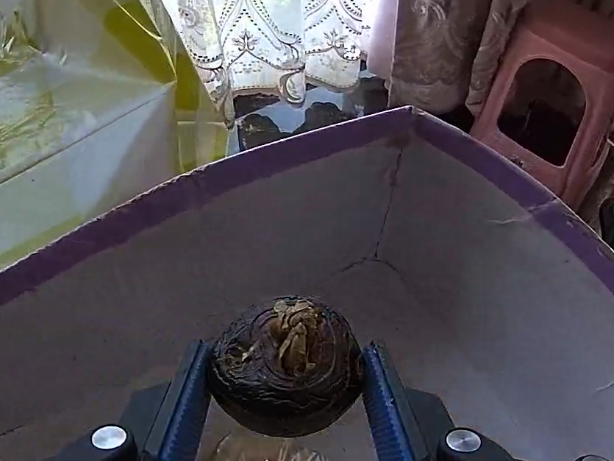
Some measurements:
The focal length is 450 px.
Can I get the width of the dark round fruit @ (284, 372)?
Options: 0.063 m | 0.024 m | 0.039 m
0.039 m
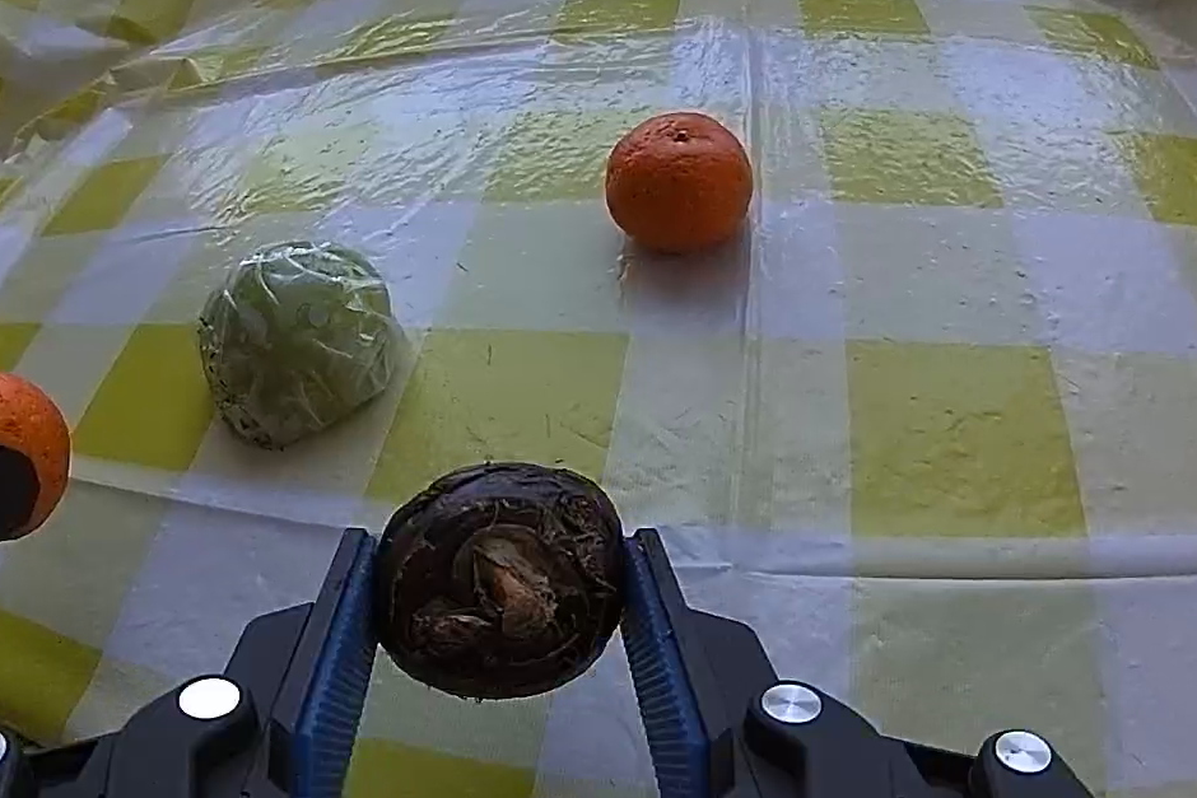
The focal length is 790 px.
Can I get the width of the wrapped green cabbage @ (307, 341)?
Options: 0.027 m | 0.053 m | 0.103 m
0.053 m
